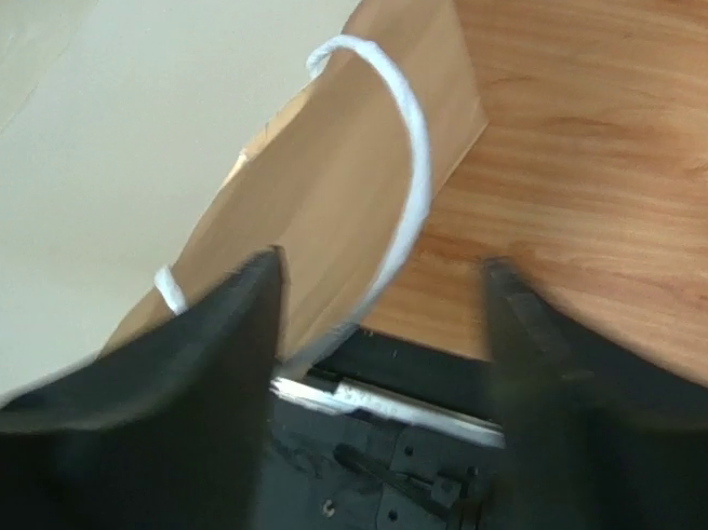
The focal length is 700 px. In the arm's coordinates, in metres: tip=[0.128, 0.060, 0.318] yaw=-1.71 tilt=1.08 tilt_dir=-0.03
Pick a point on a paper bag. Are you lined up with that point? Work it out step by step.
Paper bag: at (108, 140)
Where the gripper would land, going straight down: (488, 296)
Error right in the picture ≈ -0.122 m
Error up in the picture ≈ 0.054 m
Picture right, in the arm's axes = (cos(yaw), sin(yaw)) = (cos(-1.71), sin(-1.71)) = (-0.139, -0.990)
Picture up, in the arm's axes = (-sin(yaw), cos(yaw)) = (0.990, -0.139)
Move = error right * picture right + error up * picture up = -0.122 * (-0.139, -0.990) + 0.054 * (0.990, -0.139) = (0.070, 0.113) m
Target = tip + move = (0.128, 0.060) + (0.070, 0.113) = (0.198, 0.173) m
Distance to move = sqrt(0.070^2 + 0.113^2) = 0.133 m
Lined up (within 0.02 m)? 0.133 >= 0.02, so no
